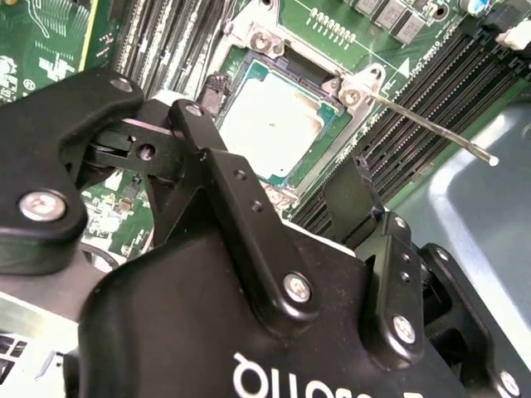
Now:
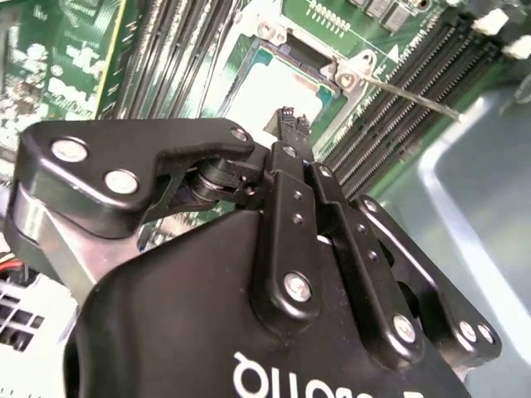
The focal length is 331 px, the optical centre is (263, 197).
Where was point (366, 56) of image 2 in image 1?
[374, 70]
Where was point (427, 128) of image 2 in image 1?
[440, 148]
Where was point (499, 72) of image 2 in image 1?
[523, 89]
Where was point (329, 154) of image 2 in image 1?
[331, 175]
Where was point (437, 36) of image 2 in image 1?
[455, 49]
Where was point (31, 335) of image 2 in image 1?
[13, 363]
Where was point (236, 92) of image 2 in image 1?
[227, 109]
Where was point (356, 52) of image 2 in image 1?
[362, 66]
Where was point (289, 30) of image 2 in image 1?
[287, 42]
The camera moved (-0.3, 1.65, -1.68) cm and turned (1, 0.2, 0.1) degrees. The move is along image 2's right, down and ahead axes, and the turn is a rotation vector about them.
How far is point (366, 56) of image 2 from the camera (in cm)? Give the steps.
Same point in image 1: (374, 70)
Lens distortion: small
With the camera's turn undone = (374, 70) rotated by (-1, -0.2, -0.1) degrees = (372, 77)
Shift in y = 77 - 56 = 21 px
Pixels from centre = 77 - 197 = -120 px
Depth = (focal length * move down - pixels from centre * move ahead) / shift = (331 * 1.65 - (-120) * (-1.68)) / 21 = (546.15 - 201.6) / 21 = 344.55 / 21 = 16.4 cm
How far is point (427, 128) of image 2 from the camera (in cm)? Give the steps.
Same point in image 1: (440, 148)
Lens distortion: small
With the camera's turn undone = (440, 148) rotated by (-1, -0.2, -0.1) degrees = (438, 154)
Shift in y = 154 - 128 = 26 px
Pixels from centre = 154 - 197 = -43 px
Depth = (focal length * move down - pixels from centre * move ahead) / shift = (331 * 1.65 - (-43) * (-1.68)) / 26 = (546.15 - 72.24) / 26 = 473.91 / 26 = 18.2 cm
